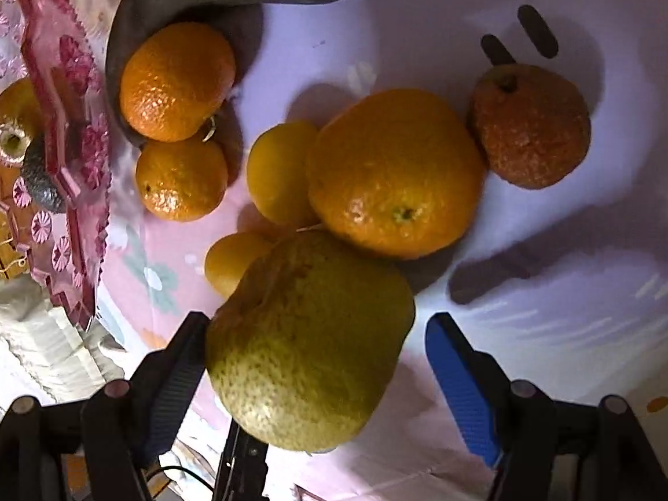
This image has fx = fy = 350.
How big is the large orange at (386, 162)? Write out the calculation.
True size ~ 4.1 cm
Edge pixels: (352, 106), (438, 249)
Size in pixels = sqrt((438 - 352)**2 + (249 - 106)**2) = 167 px
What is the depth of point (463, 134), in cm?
7.4
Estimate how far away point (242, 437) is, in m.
0.172
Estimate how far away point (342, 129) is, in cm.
8.2
